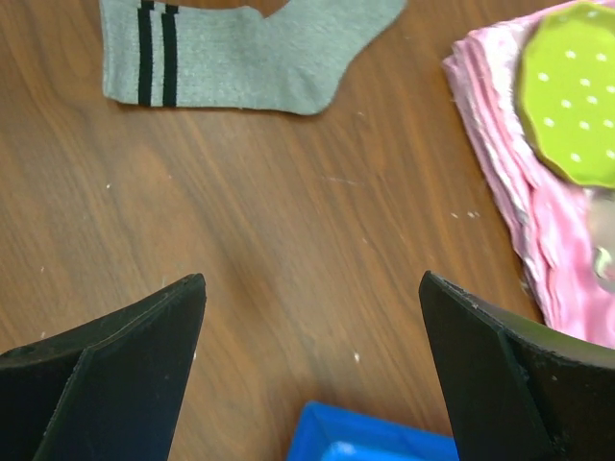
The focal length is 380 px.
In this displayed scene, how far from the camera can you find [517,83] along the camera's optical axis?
37.9 cm

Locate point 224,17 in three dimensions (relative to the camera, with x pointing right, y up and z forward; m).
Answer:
(-0.078, 0.187, 0.321)

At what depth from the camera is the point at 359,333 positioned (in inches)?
13.47

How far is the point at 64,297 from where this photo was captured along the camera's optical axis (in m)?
0.29

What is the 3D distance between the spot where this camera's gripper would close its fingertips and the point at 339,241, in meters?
0.19

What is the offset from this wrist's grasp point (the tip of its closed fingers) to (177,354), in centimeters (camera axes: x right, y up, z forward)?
(-4.2, -2.0, -3.0)

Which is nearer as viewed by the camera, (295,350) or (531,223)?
(295,350)

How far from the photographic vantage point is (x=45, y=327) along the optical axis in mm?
282

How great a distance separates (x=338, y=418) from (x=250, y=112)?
0.27 m

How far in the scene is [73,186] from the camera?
0.29 metres

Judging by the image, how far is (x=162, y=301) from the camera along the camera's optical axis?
0.366ft

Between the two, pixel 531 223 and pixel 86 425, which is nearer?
pixel 86 425

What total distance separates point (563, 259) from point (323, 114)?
0.916 feet

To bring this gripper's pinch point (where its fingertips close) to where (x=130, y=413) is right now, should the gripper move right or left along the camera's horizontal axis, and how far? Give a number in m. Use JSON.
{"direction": "left", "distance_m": 0.043}

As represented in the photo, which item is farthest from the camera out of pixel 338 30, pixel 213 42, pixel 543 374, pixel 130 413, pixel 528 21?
pixel 528 21

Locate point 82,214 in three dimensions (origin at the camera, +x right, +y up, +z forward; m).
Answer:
(-0.181, 0.017, 0.291)

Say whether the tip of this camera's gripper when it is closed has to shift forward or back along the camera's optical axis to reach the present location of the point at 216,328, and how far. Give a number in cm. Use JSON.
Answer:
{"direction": "forward", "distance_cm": 16.3}

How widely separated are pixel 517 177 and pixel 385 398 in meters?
0.24

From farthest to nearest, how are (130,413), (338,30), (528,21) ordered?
1. (528,21)
2. (338,30)
3. (130,413)

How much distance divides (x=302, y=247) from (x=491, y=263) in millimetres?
196

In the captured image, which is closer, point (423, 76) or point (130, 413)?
point (130, 413)

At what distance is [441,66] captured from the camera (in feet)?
1.24

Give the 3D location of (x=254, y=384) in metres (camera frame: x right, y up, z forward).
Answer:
(-0.051, -0.125, 0.317)

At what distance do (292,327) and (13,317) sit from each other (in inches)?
8.30

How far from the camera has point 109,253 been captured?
0.967 ft

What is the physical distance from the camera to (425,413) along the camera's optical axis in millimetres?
354

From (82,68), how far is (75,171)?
0.271ft
